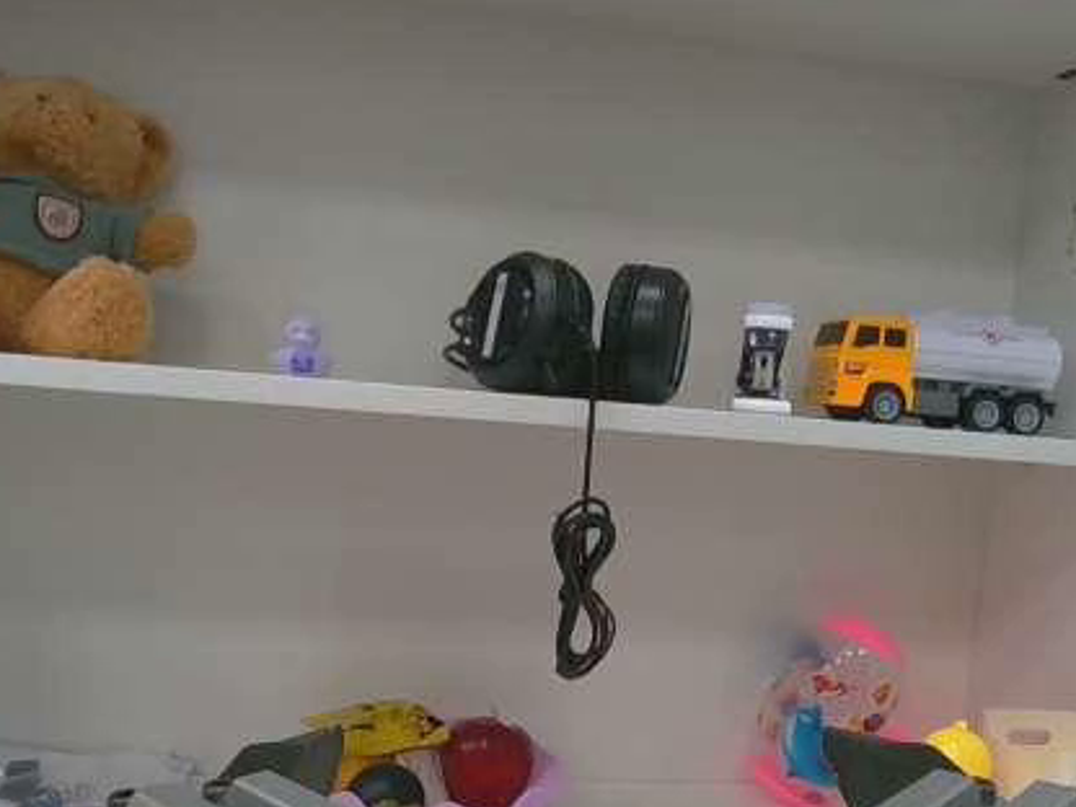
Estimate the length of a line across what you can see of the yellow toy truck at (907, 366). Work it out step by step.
True size ≈ 20.0 cm
Opposite edges: (813, 359), (1055, 379)
Apparent size = √((1055 - 813)² + (379 - 359)²) = 243 px
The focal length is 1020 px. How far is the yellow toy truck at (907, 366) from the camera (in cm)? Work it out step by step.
Depth = focal length × true size / apparent size = 1020 × 20.0 / 243 = 84.0 cm
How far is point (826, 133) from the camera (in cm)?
90.9
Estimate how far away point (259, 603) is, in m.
0.872
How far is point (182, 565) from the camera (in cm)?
85.8
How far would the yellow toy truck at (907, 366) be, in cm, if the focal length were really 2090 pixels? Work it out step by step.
Depth = focal length × true size / apparent size = 2090 × 20.0 / 243 = 172.0 cm
